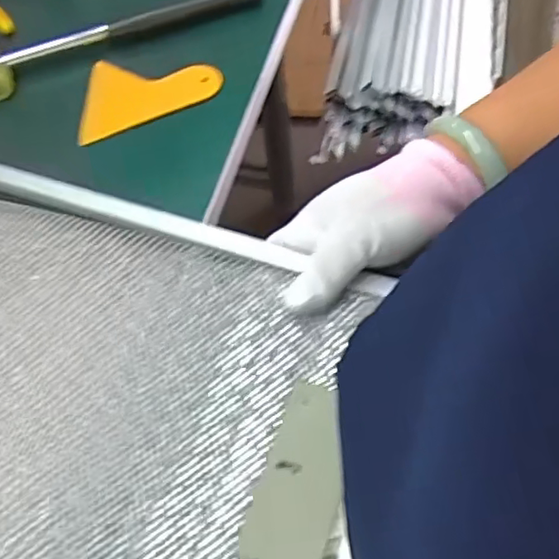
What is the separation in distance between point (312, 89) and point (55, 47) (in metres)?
0.96

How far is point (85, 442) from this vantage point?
34.7 cm

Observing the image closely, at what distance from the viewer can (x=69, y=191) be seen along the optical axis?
1.264ft

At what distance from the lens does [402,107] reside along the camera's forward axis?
61.0cm

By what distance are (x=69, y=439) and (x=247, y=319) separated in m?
0.12

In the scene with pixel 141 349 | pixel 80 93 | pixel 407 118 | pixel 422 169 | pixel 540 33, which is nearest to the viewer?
pixel 422 169

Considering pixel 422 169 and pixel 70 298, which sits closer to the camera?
pixel 422 169

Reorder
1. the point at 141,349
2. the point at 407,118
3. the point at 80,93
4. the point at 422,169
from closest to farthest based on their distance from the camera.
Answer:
1. the point at 422,169
2. the point at 141,349
3. the point at 80,93
4. the point at 407,118

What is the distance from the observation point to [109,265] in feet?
1.24

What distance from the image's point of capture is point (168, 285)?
1.205 feet

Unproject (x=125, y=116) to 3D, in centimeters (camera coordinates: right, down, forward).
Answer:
(-12.4, -13.2, 49.0)

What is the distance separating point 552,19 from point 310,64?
1.786 feet

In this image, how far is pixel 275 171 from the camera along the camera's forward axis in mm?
1415

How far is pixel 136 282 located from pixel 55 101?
22.8 cm

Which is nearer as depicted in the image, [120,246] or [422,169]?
[422,169]

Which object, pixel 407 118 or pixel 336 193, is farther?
pixel 407 118

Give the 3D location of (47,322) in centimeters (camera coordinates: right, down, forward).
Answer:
(-13.8, 2.4, 37.5)

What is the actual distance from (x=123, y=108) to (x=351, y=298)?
265 millimetres

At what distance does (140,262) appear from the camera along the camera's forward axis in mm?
373

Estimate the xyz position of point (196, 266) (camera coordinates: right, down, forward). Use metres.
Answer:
(-0.049, -0.008, 0.363)

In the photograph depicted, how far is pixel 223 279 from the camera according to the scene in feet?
1.18

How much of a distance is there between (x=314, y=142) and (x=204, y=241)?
3.678 ft

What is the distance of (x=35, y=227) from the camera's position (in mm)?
394
